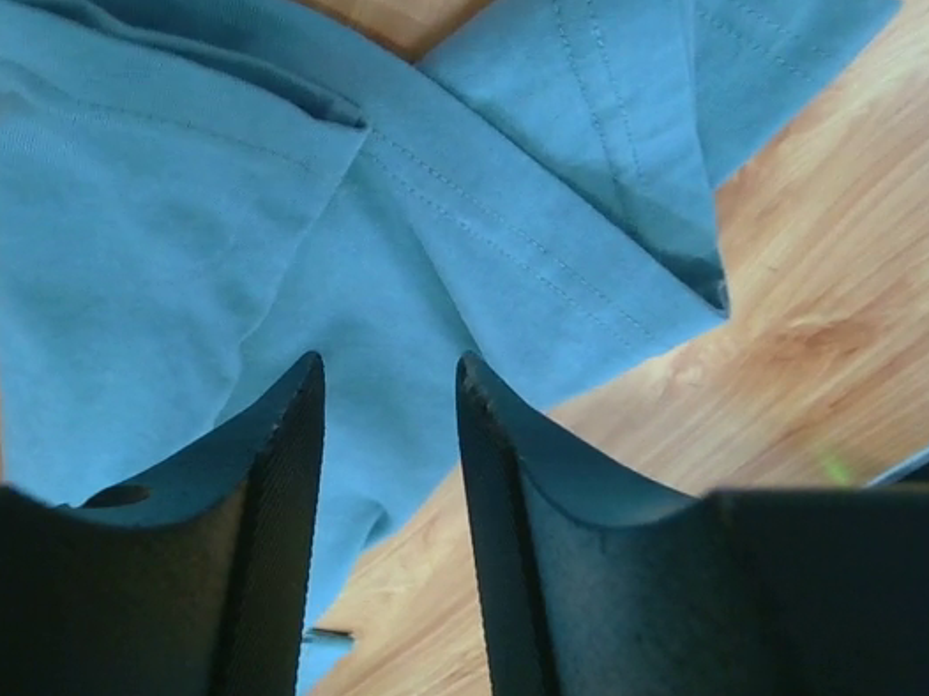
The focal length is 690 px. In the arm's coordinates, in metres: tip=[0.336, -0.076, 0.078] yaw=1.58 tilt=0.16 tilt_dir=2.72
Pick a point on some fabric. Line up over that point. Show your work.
Fabric: pixel (230, 189)
Where the gripper would land: (380, 235)
Gap right in the picture: about -0.036 m
Gap up in the picture: about 0.022 m
Picture right, in the arm's axes = (cos(yaw), sin(yaw)) = (cos(1.58), sin(1.58)) = (-0.009, 1.000)
Picture up, in the arm's axes = (-sin(yaw), cos(yaw)) = (-1.000, -0.009)
Move = gap right * picture right + gap up * picture up = -0.036 * (-0.009, 1.000) + 0.022 * (-1.000, -0.009) = (-0.022, -0.036) m
New position = tip + move = (0.336, -0.076) + (-0.022, -0.036) = (0.314, -0.112) m
Distance to move = sqrt((-0.022)^2 + (-0.036)^2) = 0.042 m
Lined up to begin with (within 0.02 m)? 0.042 >= 0.02, so no
